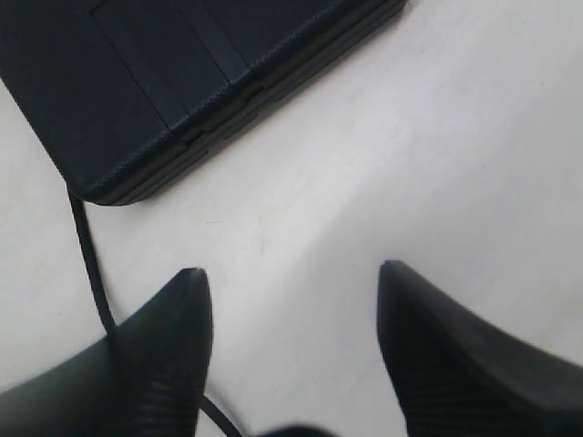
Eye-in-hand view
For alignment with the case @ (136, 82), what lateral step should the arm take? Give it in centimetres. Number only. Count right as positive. -7.7
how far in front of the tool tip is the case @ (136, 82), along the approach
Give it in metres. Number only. 0.126
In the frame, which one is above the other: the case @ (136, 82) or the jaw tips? the case @ (136, 82)
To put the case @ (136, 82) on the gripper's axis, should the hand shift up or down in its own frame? up
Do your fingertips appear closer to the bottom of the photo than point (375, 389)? no
